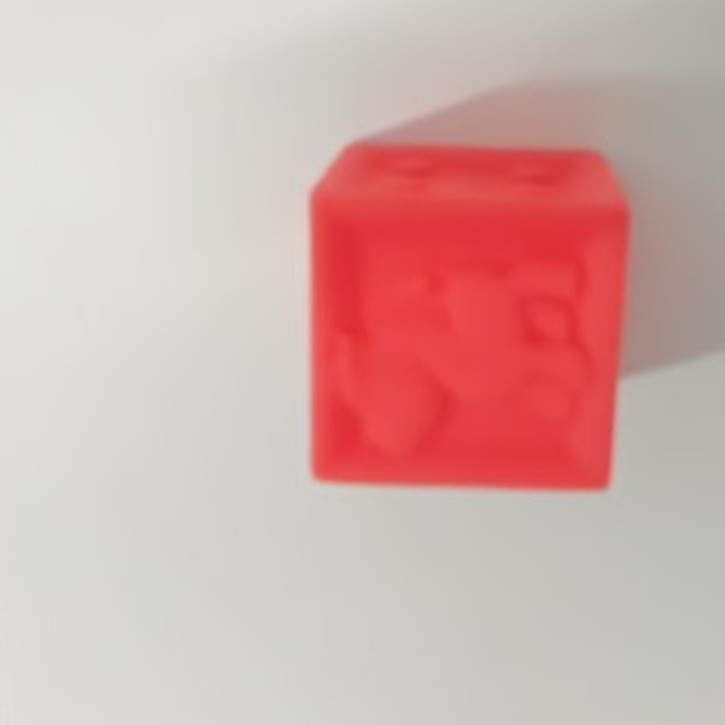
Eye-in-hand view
Judging by the image, how wide do you think the red cube is? Report lengths in centimeters. Number only.
5.2
